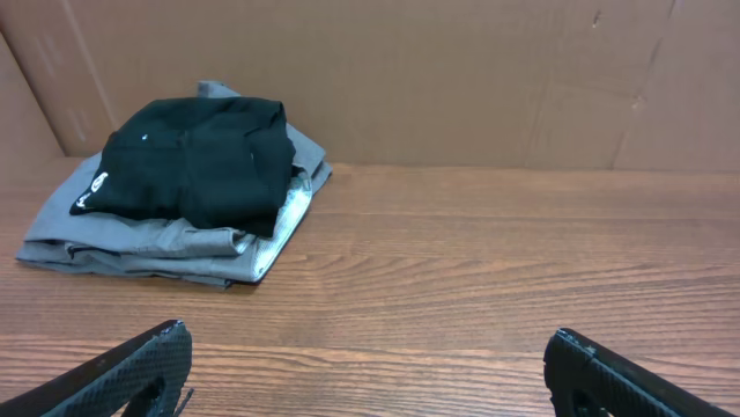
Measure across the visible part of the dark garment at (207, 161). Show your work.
Real size ≈ 20.4 cm
Edges: (104, 149), (292, 171)
Apparent size = √((292 − 104)² + (171 − 149)²) = 189 px
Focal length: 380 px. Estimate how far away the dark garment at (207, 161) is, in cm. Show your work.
Distance = focal length × real size / apparent size = 380 × 20.4 / 189 = 41.0 cm
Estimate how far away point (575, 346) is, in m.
0.084
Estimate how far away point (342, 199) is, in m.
0.514
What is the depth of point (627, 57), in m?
0.524
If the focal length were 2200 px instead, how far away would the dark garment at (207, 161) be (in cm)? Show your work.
Distance = focal length × real size / apparent size = 2200 × 20.4 / 189 = 237.5 cm
